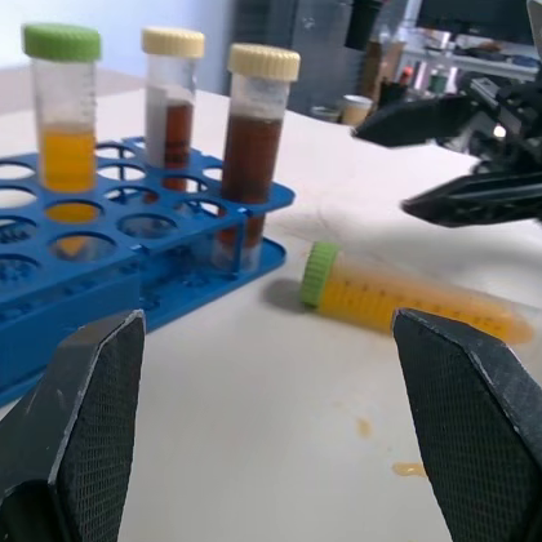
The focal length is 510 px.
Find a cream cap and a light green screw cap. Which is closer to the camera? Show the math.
Cream cap: at (252, 61), depth ~ 24.1 cm
Light green screw cap: at (323, 252), depth ~ 26.8 cm
Depths: 24.1 < 26.8
Answer: cream cap
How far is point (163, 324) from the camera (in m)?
0.245
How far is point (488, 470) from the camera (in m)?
0.068
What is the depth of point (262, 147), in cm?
26.3
